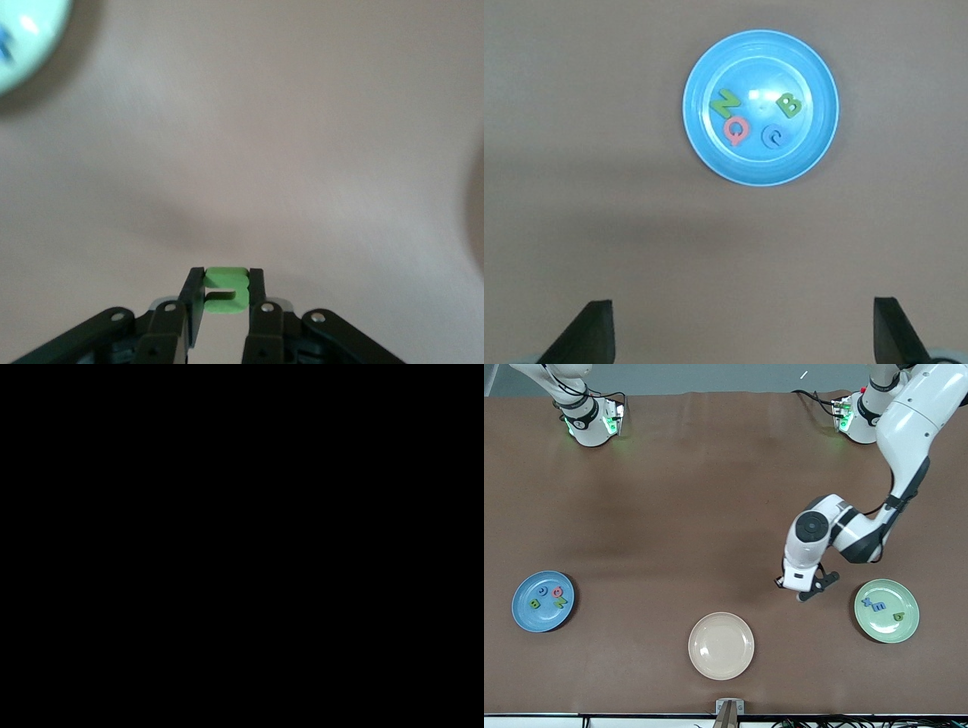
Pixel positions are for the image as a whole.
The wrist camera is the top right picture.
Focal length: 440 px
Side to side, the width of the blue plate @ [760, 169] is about 7.8 inches.
